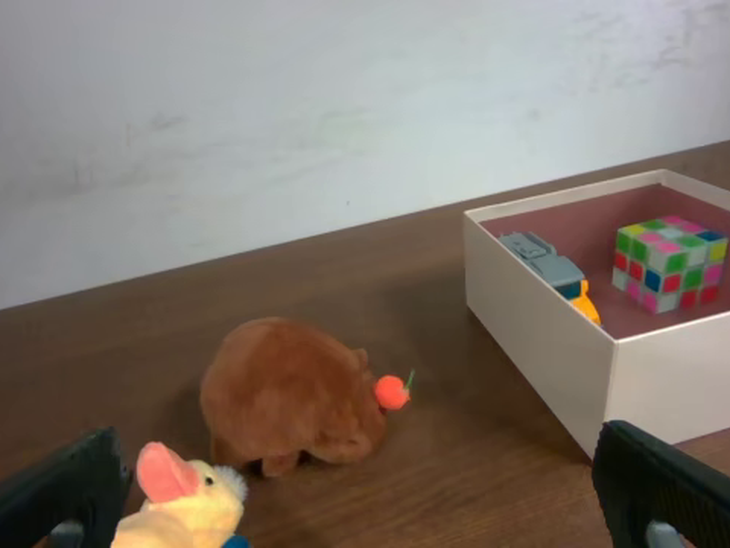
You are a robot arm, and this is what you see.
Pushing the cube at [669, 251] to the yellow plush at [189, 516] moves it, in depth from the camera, closer
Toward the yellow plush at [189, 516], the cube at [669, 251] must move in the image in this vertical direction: down.
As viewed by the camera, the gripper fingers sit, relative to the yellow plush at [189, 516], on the right.
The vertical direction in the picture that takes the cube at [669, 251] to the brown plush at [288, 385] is down.
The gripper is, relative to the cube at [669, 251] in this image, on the left.
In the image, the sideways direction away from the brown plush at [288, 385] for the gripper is right.
